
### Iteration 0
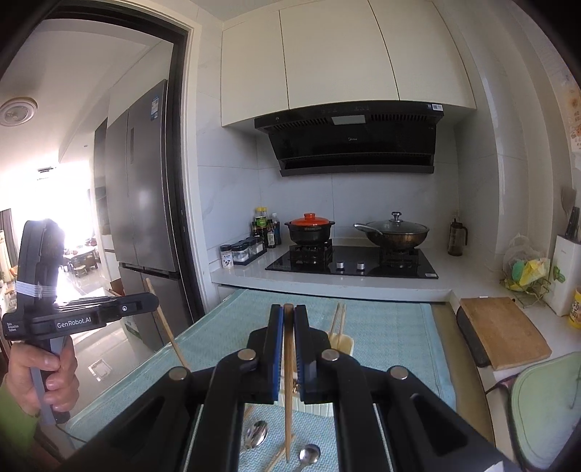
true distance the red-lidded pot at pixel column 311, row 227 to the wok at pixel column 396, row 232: 389 millimetres.
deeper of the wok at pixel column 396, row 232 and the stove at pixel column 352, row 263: The stove.

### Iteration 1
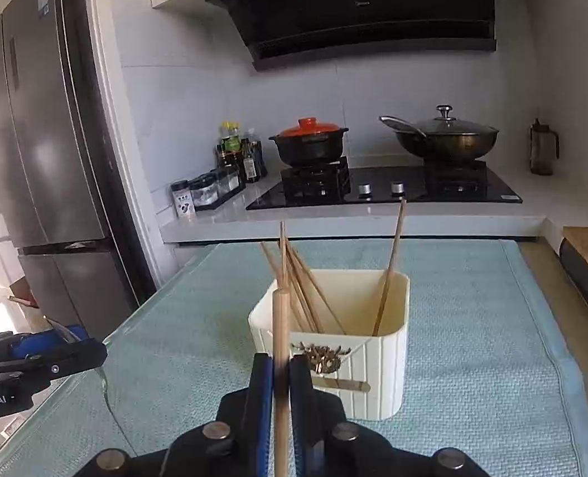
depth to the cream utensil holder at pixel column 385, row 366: 300 millimetres.
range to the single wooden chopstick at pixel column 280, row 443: 117 millimetres.
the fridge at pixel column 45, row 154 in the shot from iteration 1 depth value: 941 millimetres.
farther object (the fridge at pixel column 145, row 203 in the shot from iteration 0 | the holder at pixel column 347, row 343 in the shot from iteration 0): The fridge.

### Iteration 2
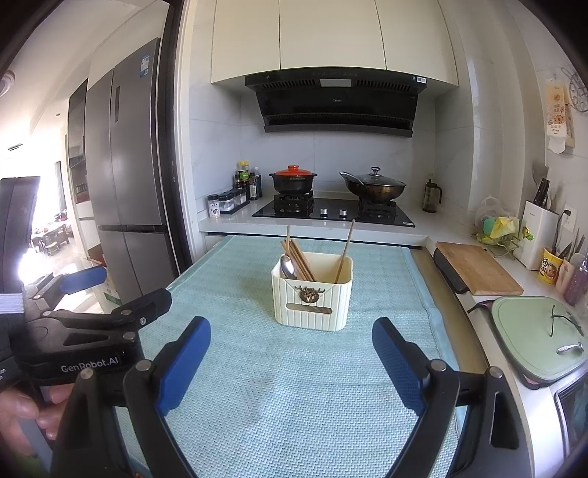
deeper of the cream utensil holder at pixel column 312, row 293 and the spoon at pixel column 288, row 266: The spoon.
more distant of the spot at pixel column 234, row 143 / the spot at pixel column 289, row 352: The spot at pixel column 234, row 143.
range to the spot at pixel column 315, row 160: 1321 millimetres.
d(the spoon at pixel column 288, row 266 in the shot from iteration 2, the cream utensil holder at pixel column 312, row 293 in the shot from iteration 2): 103 millimetres.
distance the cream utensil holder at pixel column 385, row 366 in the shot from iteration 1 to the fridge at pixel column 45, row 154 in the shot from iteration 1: 1224 millimetres.
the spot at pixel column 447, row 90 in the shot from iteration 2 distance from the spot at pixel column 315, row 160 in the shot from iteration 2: 937 millimetres.
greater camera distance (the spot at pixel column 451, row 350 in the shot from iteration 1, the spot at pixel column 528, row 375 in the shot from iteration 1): The spot at pixel column 451, row 350 in the shot from iteration 1.
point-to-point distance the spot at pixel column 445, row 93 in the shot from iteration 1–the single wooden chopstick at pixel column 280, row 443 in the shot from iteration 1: 1280 millimetres.
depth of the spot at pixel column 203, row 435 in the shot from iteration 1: 73 millimetres.
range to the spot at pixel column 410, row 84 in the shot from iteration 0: 633 millimetres.
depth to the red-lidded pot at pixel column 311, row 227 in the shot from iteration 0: 1026 millimetres.
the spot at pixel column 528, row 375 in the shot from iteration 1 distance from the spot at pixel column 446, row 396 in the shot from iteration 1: 116 millimetres.
